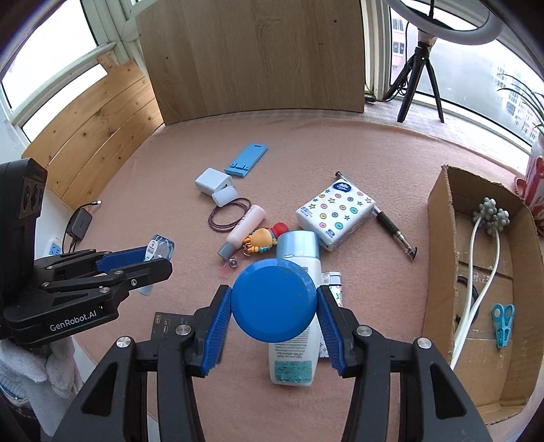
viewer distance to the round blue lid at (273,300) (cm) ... 11.0
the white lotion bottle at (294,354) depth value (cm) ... 14.8
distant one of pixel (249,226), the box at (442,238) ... pixel (249,226)
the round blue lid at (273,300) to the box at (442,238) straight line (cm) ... 17.5
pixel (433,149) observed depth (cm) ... 27.0
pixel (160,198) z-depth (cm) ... 32.3
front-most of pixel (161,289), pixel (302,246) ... pixel (302,246)
